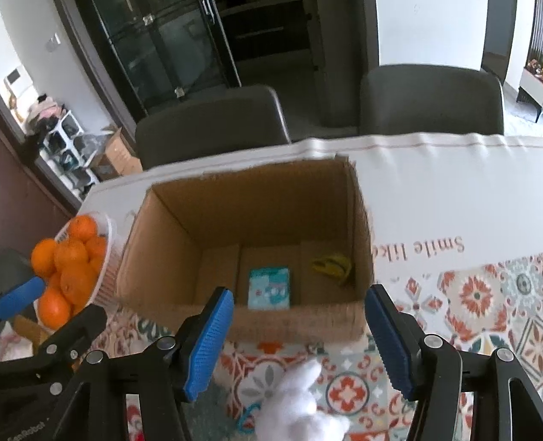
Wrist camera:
[request] Tell me how far it is between the open cardboard box at x=320, y=319 and the teal packet at x=270, y=287. Give it in meters. No need to be exact.
[reply] Best guess: 0.14 m.
[request] Estimate depth: the white plush toy at x=298, y=415. Give it in meters. No need to be exact.
[reply] The white plush toy at x=298, y=415 sits about 0.20 m away.
[request] In this picture, how far from the camera is pixel x=273, y=64? Give it in meters. No need to be exact.
[reply] Its depth is about 2.59 m.
[request] Looking at this photo, is the open cardboard box at x=320, y=319 or the teal packet at x=270, y=287 farther from where the picture was taken?
[reply] Probably the teal packet.
